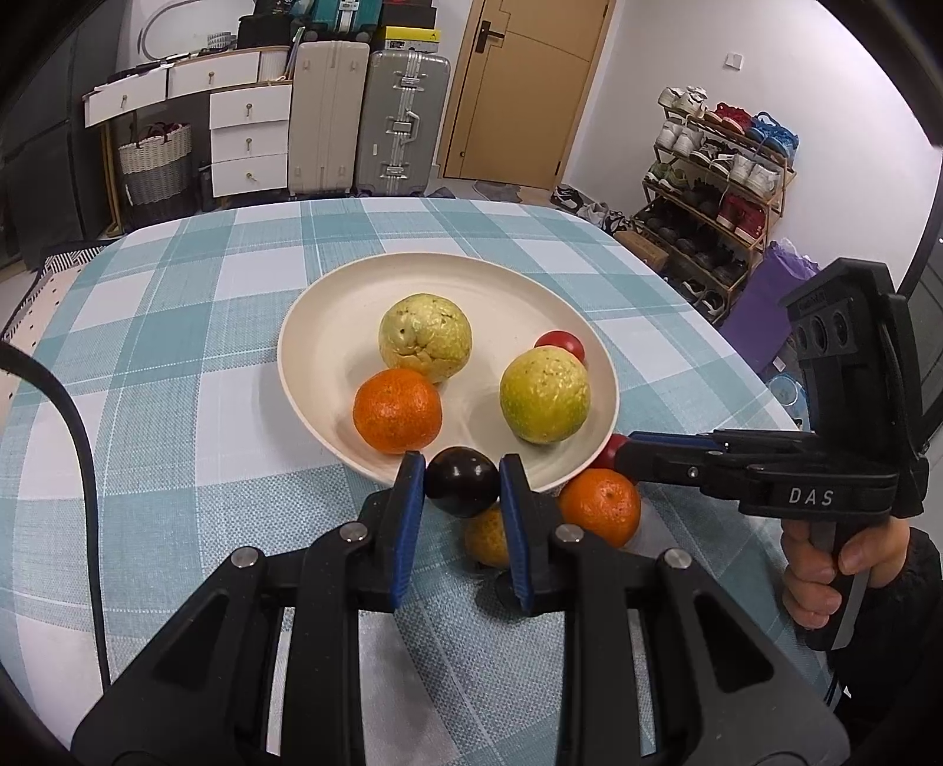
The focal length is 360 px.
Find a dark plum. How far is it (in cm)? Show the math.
Location: (461, 481)
Edges: (446, 512), (479, 452)
Apparent size = √((479 - 446)² + (512 - 452)²) = 68 px
Actual size ≈ 2.3 cm
Distance = focal length · actual size / apparent size = 360 · 2.3 / 68 = 12.2 cm
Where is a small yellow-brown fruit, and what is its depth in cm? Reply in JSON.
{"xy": [488, 538], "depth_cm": 13.0}
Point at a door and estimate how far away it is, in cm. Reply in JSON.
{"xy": [525, 89], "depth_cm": 174.5}
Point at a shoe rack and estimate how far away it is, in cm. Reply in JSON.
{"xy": [714, 195], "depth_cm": 120.9}
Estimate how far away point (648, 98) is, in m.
1.497
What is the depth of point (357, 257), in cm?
30.0
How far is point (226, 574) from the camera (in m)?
0.059
